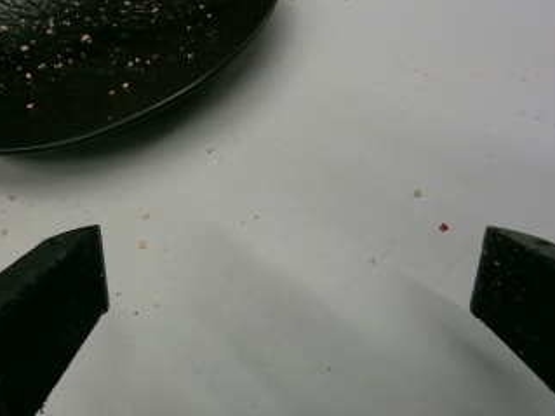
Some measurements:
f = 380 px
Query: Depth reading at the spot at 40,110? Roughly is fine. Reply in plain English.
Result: It's about 175 mm away.
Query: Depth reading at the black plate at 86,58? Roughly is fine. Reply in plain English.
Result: It's about 201 mm away.
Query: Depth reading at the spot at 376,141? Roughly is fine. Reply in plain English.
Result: It's about 153 mm away.
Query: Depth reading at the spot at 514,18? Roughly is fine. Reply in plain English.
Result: It's about 185 mm away.
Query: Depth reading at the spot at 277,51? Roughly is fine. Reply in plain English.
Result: It's about 196 mm away.
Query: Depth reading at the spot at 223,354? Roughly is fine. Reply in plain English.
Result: It's about 115 mm away.
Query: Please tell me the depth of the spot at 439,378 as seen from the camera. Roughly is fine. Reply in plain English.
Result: 105 mm.
